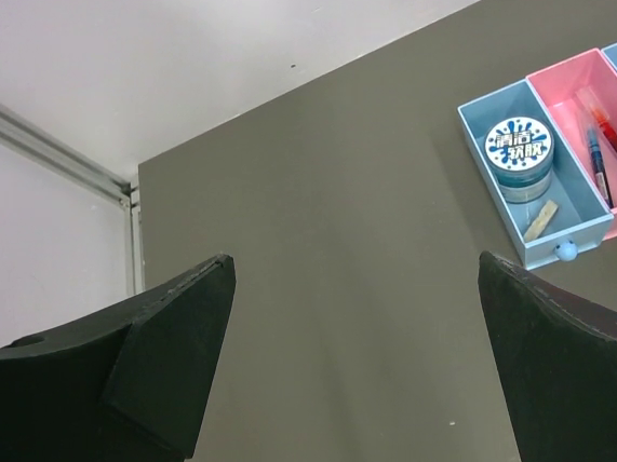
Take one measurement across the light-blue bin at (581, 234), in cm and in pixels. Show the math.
Physical size ≈ 17.3 cm
Edge pixels: (497, 91), (571, 248)
Apparent size = √((571 − 497)² + (248 − 91)²) = 174 px
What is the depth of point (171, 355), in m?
0.10
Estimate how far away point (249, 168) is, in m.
0.59
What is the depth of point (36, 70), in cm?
48.7
